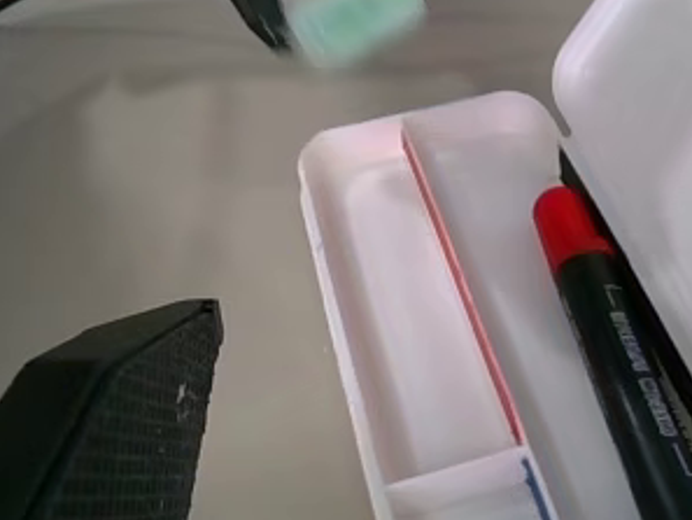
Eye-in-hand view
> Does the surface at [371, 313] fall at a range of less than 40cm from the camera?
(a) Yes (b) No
a
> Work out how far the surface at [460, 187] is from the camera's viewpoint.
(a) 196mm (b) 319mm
b
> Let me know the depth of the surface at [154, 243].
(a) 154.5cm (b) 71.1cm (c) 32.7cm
c
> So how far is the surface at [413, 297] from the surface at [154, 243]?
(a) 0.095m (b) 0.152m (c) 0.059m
a
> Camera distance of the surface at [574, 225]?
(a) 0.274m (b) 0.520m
a
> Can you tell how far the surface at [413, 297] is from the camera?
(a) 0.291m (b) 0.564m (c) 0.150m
a
